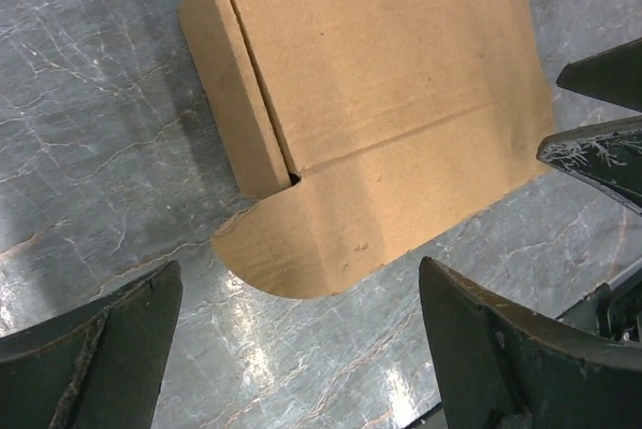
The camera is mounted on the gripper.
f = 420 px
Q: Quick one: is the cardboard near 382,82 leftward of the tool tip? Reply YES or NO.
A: NO
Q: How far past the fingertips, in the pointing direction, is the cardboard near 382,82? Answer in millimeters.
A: about 83 mm
